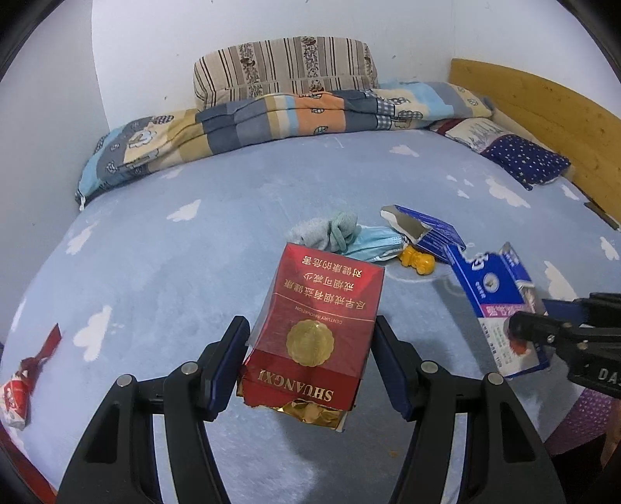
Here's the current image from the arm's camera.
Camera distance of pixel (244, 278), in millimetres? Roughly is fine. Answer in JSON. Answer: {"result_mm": 281}
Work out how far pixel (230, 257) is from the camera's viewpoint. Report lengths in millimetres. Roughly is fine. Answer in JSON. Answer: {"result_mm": 311}
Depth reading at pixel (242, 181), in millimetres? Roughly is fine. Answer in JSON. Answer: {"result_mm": 496}
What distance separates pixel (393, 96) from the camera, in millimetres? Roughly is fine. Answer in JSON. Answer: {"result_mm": 687}
